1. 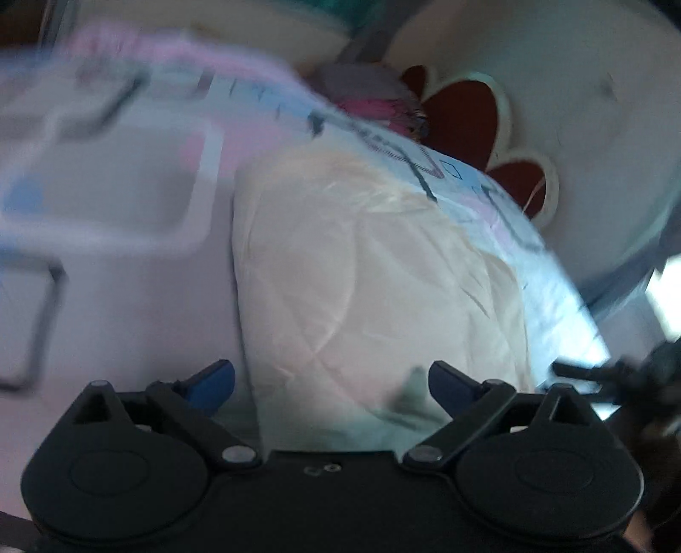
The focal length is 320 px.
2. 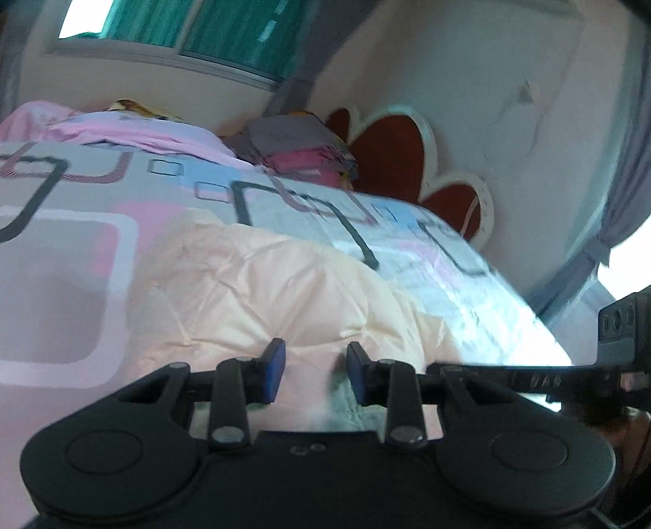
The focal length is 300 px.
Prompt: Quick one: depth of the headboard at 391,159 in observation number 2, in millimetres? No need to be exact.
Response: roughly 1552 millimeters

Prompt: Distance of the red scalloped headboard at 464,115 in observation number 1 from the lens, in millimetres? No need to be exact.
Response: roughly 1414 millimeters

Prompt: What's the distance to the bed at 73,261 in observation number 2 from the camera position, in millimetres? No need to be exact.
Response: roughly 242 millimeters

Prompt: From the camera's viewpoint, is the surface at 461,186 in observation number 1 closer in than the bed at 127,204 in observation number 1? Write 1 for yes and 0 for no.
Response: 0

